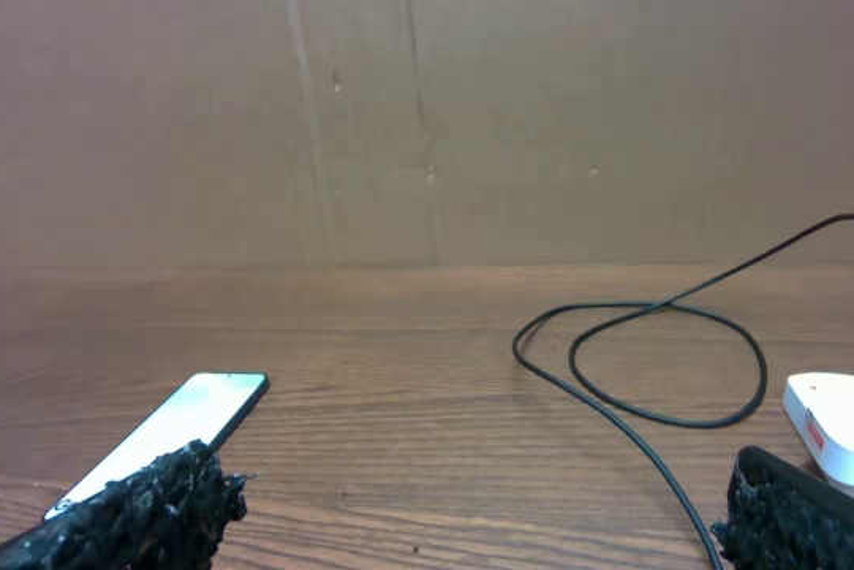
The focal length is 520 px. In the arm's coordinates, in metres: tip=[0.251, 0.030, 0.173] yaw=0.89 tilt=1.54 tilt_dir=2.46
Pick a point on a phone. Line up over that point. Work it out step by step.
Phone: pixel (207, 406)
Going straight down, the gripper lands: below the picture
Offset right in the picture ≈ -0.237 m
Offset up in the picture ≈ 0.256 m
Picture right, in the arm's axes = (cos(yaw), sin(yaw)) = (cos(0.89), sin(0.89)) = (0.629, 0.777)
Picture up, in the arm's axes = (-sin(yaw), cos(yaw)) = (-0.777, 0.629)
Move = offset right × picture right + offset up × picture up = -0.237 × (0.629, 0.777) + 0.256 × (-0.777, 0.629) = (-0.348, -0.023) m
New position = tip + move = (0.251, 0.030) + (-0.348, -0.023) = (-0.097, 0.007) m
Length of the move = √((-0.348)² + (-0.023)²) = 0.349 m
Lined up before moving (within 0.02 m)? 0.349 ≥ 0.02, so no
